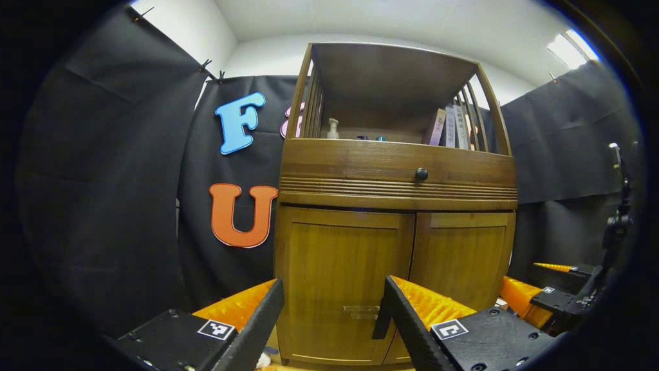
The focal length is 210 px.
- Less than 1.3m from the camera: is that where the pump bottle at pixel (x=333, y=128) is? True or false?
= true
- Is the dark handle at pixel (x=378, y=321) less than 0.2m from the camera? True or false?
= false
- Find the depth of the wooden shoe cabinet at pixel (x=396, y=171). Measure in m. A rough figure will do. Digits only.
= 0.37
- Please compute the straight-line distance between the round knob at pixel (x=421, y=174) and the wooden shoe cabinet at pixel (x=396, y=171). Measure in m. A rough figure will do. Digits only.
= 0.05
